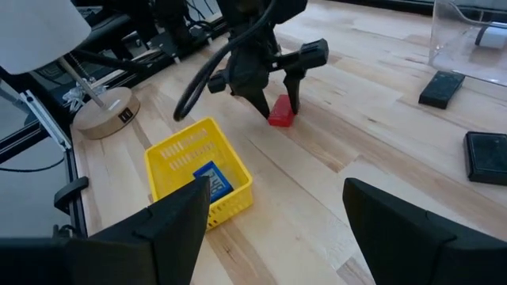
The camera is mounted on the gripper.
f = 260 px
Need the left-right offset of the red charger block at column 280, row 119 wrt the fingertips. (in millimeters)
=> right 32 millimeters
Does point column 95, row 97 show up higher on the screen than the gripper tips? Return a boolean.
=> true
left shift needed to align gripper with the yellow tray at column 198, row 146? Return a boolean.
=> true
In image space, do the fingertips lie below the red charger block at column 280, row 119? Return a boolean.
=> true
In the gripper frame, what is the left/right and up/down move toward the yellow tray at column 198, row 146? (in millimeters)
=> left 96 millimeters / down 87 millimeters
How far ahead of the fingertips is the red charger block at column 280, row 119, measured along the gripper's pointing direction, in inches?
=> 12 inches
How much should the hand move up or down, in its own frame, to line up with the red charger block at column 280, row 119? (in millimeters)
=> down 50 millimeters
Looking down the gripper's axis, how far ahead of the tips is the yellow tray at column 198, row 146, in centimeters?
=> 28 centimeters
